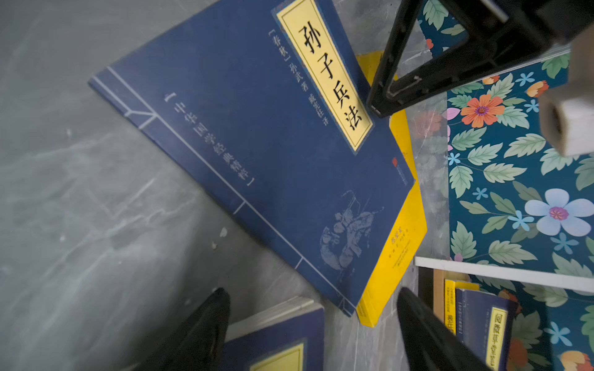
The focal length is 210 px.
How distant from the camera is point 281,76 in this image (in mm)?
113

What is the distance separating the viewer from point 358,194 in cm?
15.3

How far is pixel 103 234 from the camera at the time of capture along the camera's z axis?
7.6 centimetres

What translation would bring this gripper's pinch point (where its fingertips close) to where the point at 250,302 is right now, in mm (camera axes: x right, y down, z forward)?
(-32, 14, 22)

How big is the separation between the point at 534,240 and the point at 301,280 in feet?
1.751

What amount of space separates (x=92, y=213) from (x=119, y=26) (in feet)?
0.229

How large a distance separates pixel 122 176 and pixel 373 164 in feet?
0.478

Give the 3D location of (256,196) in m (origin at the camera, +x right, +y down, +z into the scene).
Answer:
(-0.027, 0.008, 0.107)

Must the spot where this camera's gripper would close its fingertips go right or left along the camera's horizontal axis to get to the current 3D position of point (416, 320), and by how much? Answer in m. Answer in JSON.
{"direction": "right", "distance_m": 0.040}

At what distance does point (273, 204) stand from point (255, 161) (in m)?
0.024

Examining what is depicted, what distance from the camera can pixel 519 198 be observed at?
0.451 m

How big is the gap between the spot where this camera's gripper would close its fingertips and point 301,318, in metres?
0.027

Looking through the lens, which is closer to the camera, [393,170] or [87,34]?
[87,34]

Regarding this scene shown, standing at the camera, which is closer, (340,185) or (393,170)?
(340,185)

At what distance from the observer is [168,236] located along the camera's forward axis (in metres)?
0.091

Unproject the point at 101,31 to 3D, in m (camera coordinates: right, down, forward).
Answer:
(-0.080, -0.053, 0.080)

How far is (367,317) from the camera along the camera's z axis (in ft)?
0.600

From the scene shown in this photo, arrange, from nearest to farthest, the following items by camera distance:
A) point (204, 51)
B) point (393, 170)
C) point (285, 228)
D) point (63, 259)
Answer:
point (63, 259), point (204, 51), point (285, 228), point (393, 170)

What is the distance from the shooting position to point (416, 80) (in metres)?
0.133

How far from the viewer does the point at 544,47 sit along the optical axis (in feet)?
0.279

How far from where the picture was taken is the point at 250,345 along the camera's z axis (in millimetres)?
95

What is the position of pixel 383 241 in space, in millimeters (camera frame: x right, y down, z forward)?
(61, 49, 175)

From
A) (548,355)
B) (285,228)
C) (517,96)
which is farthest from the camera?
(517,96)

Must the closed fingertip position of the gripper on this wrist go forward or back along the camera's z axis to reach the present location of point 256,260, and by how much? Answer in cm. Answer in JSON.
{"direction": "forward", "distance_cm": 2.6}

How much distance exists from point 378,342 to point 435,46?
65.9 centimetres

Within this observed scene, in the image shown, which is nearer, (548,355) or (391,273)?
(391,273)

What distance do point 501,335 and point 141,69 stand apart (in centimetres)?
46.5
